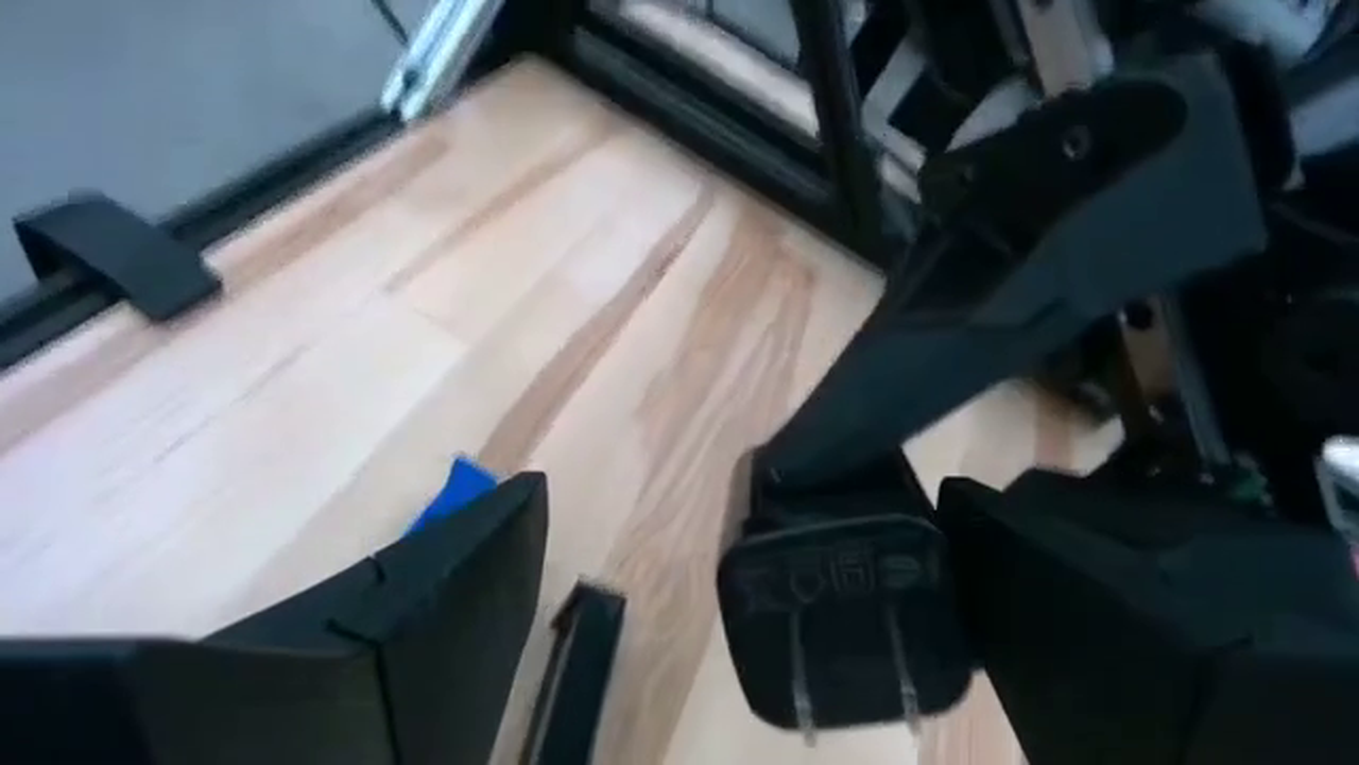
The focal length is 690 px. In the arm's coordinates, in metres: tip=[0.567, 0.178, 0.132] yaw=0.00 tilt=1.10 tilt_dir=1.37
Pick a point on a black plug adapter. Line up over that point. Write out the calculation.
Black plug adapter: pixel (839, 606)
Going straight down, the gripper lands at: (747, 503)
Gap right in the image ≈ 0.007 m
Gap up in the image ≈ -0.020 m
Image right, in the arm's axes = (cos(yaw), sin(yaw)) = (cos(0.00), sin(0.00)) = (1.000, 0.000)
Image up, in the arm's axes = (-sin(yaw), cos(yaw)) = (0.000, 1.000)
Move = gap right * image right + gap up * image up = 0.007 * (1.000, 0.000) + (-0.020) * (0.000, 1.000) = (0.007, -0.020) m
New position = tip + move = (0.567, 0.178) + (0.007, -0.020) = (0.574, 0.158) m
Distance to move = sqrt(0.007^2 + (-0.020)^2) = 0.021 m
Already lined up (within 0.02 m)? 0.021 >= 0.02, so no
